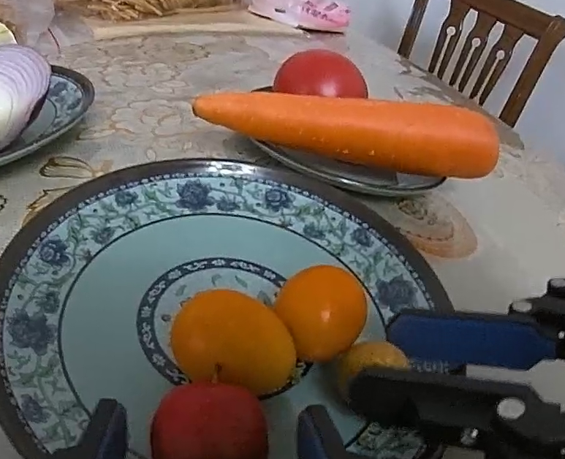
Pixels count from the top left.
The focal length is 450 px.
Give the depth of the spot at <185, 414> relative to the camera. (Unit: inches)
3.9
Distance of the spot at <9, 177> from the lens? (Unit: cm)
21.3
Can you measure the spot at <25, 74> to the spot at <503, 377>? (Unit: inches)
11.4
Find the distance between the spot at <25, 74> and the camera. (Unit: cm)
21.5
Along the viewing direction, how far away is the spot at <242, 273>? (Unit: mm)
182
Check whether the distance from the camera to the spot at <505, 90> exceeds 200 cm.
No.
